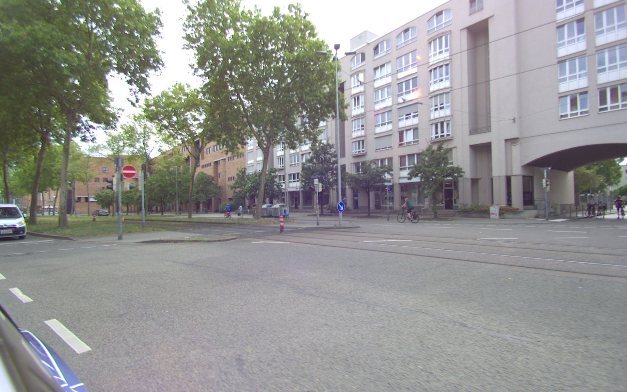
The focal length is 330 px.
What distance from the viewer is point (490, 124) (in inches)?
1212

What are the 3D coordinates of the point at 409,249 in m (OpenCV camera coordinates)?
(3.17, 1.65, 10.19)

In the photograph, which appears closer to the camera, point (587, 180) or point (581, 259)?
point (581, 259)

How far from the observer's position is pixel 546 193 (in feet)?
99.5

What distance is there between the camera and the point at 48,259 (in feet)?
34.2

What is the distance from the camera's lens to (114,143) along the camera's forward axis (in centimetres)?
4249

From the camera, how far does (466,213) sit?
29.1 meters

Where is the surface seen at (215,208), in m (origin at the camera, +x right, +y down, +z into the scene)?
(-22.83, 3.24, 79.59)

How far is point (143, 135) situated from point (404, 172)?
33.6 m

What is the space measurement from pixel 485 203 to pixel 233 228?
23578 millimetres

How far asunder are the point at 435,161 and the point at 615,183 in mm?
41234

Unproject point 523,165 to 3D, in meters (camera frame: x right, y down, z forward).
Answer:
(17.84, -2.37, 26.97)

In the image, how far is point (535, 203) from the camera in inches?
1131

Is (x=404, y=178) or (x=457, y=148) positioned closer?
(x=457, y=148)

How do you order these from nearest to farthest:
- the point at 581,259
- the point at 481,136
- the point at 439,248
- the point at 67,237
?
the point at 581,259, the point at 439,248, the point at 67,237, the point at 481,136

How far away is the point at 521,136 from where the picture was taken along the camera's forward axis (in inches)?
1068

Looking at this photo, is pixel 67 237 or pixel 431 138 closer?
pixel 67 237

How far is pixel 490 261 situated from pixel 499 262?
194 millimetres

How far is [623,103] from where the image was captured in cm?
2229

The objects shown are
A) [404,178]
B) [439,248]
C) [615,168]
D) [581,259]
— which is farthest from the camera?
[615,168]

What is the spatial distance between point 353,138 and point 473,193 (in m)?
15.6

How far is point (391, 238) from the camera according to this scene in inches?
535

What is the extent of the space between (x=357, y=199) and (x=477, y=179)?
55.0 feet
